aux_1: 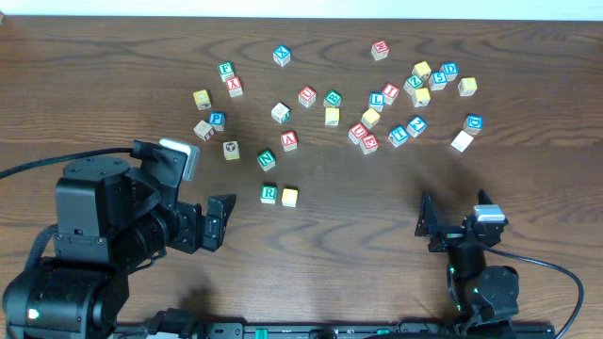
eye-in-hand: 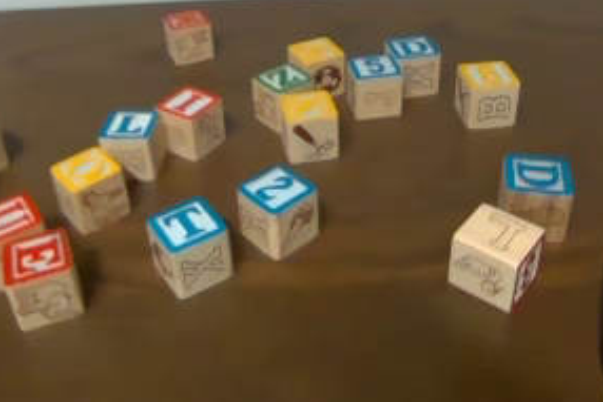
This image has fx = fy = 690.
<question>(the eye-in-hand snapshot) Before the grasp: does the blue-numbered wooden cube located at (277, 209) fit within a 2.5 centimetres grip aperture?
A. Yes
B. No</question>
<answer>B</answer>
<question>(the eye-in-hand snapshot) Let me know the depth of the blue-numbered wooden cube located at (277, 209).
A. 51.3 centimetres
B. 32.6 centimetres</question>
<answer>B</answer>
